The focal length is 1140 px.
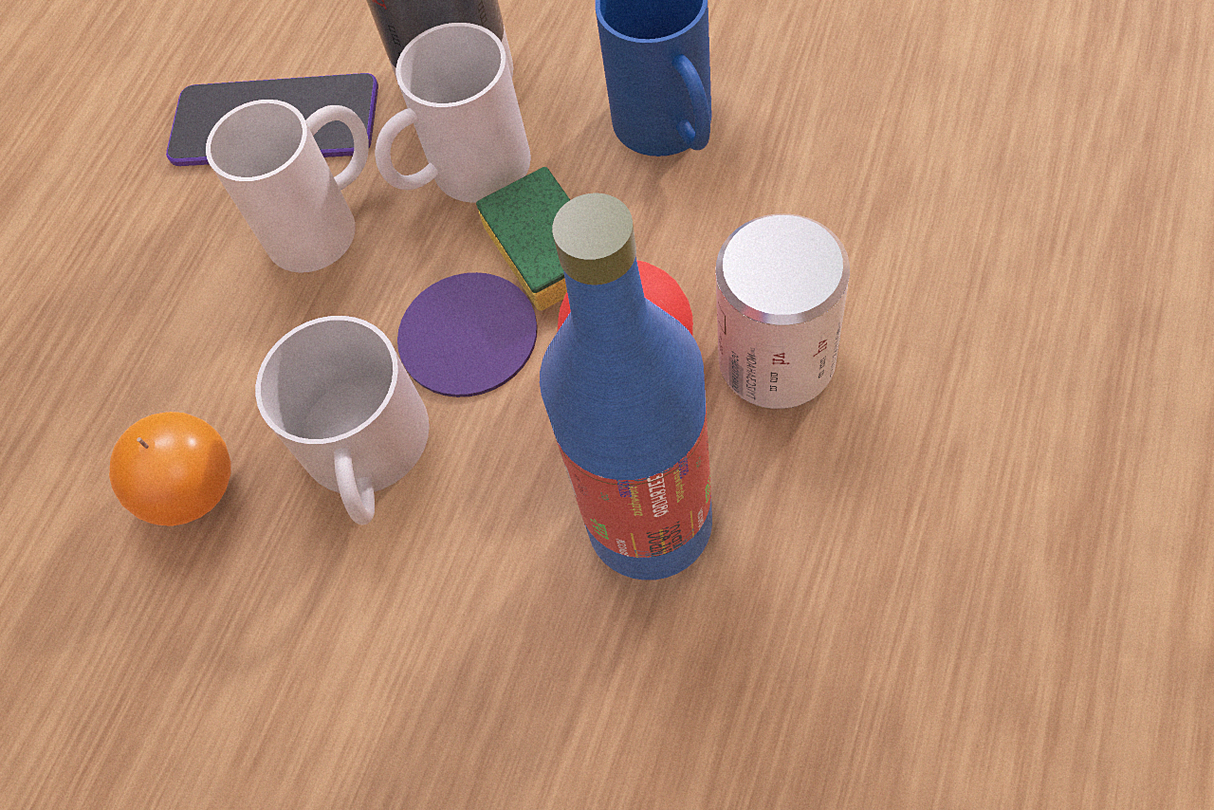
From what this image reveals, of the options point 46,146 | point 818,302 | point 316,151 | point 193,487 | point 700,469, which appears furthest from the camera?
point 46,146

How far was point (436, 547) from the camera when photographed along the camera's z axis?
0.696 m

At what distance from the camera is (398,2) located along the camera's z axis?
75.0cm

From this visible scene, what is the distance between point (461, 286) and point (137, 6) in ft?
1.360

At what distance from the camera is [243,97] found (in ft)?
2.856

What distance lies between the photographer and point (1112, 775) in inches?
23.56

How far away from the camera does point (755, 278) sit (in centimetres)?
63.0

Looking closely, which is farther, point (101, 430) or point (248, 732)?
point (101, 430)

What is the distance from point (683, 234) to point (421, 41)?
0.216m

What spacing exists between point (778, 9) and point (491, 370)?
1.199 feet

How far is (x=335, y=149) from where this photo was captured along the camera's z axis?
838 mm

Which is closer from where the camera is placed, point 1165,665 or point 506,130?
point 1165,665

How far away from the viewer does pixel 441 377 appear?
0.746 meters

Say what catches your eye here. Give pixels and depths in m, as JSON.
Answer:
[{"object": "coaster", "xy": [467, 335], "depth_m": 0.758}, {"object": "mug", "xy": [461, 132], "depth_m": 0.746}]

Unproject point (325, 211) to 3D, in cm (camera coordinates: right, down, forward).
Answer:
(-18.8, -12.9, 76.5)

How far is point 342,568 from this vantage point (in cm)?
69.6

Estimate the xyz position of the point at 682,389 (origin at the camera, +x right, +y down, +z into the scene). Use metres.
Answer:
(0.033, -0.007, 0.504)

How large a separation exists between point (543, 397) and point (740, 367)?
194 millimetres
